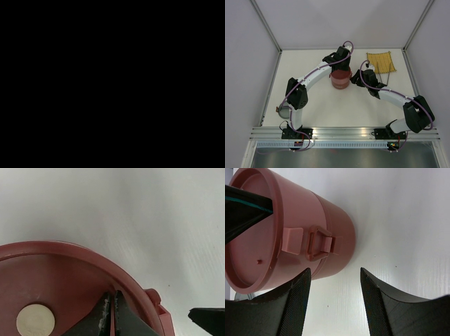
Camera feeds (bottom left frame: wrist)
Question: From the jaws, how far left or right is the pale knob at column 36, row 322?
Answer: left 4.1 cm

